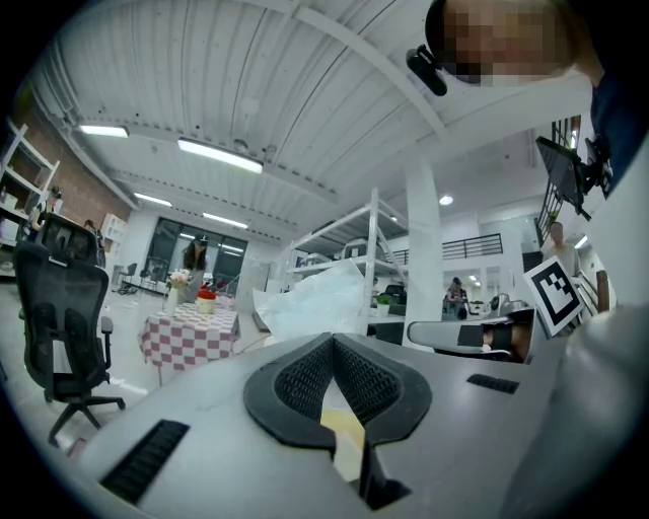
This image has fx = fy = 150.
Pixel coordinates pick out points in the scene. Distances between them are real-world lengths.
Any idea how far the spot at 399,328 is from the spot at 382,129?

2.2 metres

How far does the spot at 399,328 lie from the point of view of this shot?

1.4 metres

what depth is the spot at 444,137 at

1.1 metres

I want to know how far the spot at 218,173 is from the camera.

2.3 metres

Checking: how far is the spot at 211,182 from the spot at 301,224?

2.4 metres

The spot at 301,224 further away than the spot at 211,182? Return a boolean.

true

